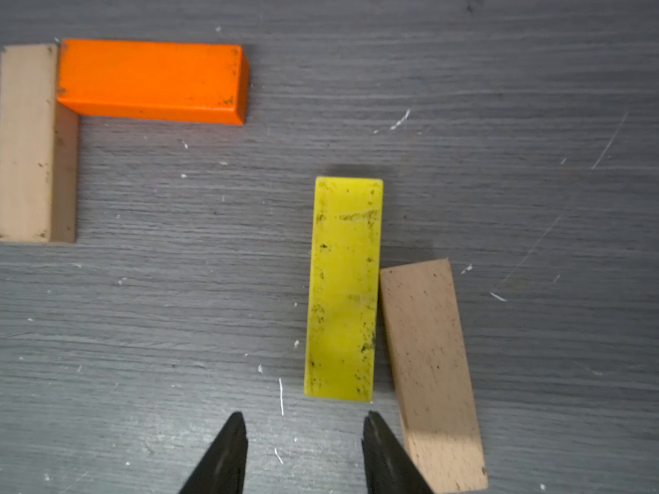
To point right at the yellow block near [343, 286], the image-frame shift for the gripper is up.
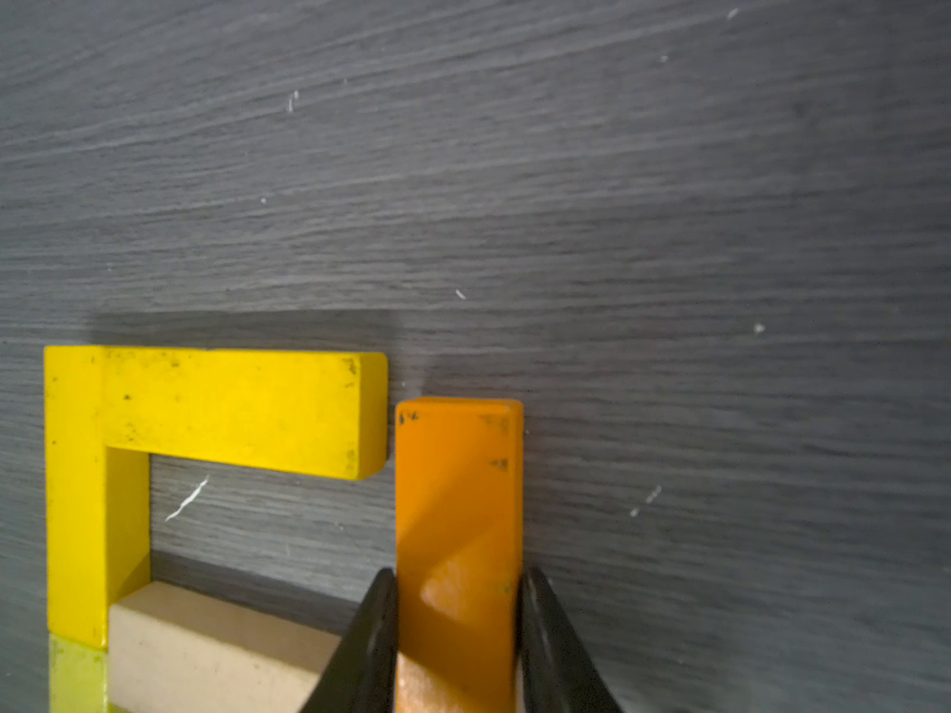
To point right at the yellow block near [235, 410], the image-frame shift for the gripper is up.
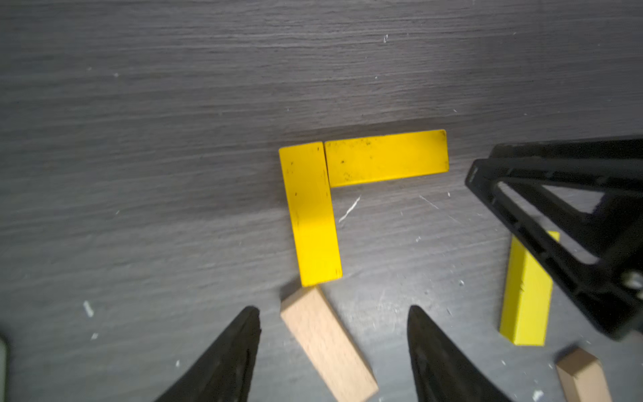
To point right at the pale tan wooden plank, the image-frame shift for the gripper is down.
